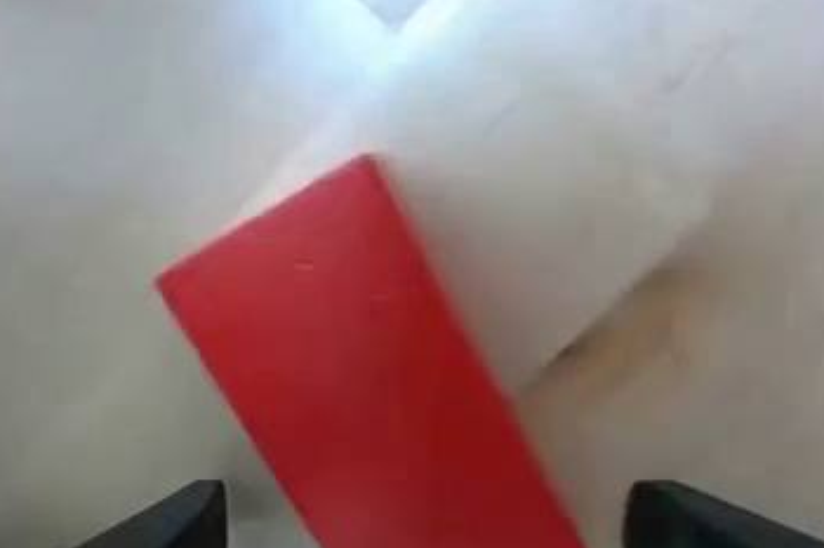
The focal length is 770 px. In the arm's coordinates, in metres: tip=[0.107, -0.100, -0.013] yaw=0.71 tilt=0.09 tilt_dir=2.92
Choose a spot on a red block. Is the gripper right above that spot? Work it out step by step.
Red block: pixel (375, 405)
Going straight down, the gripper lands at: (428, 516)
Error right in the picture ~ -0.007 m
Error up in the picture ~ 0.021 m
Picture right, in the arm's axes = (cos(yaw), sin(yaw)) = (cos(0.71), sin(0.71)) = (0.758, 0.652)
Picture up, in the arm's axes = (-sin(yaw), cos(yaw)) = (-0.652, 0.758)
Move = error right * picture right + error up * picture up = -0.007 * (0.758, 0.652) + 0.021 * (-0.652, 0.758) = (-0.019, 0.011) m
Goal = tip + move = (0.107, -0.100) + (-0.019, 0.011) = (0.088, -0.089) m
Length of the move = sqrt((-0.019)**2 + 0.011**2) = 0.022 m
Lined up (within 0.02 m)? 0.022 >= 0.02, so no
